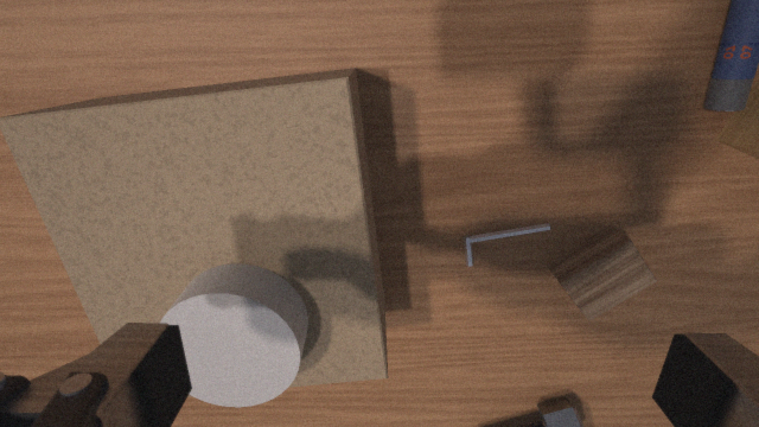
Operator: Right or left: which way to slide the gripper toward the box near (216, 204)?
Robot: left
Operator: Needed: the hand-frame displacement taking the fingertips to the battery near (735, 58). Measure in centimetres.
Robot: right 13.6, up 6.1, forward 10.9
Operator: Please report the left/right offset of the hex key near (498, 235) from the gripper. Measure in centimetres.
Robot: right 5.0
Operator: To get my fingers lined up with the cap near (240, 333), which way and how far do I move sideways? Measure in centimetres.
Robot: left 5.8
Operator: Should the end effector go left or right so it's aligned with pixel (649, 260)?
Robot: right
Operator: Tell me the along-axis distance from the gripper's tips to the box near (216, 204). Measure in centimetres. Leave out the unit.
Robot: 6.0
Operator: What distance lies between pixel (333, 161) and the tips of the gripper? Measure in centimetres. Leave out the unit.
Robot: 7.3
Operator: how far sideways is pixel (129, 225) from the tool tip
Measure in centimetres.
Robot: left 10.0
